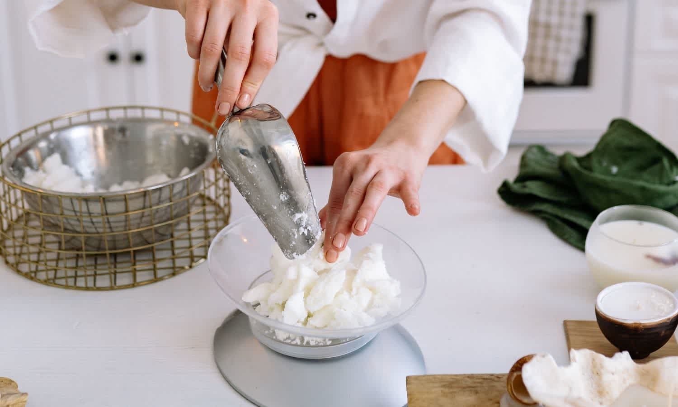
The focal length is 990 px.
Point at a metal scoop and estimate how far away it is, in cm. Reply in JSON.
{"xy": [270, 173], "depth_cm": 87.4}
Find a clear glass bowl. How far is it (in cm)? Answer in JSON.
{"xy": [299, 341], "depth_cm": 91.9}
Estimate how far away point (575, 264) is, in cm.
110.4
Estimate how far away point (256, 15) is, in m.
0.91
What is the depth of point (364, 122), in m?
1.36
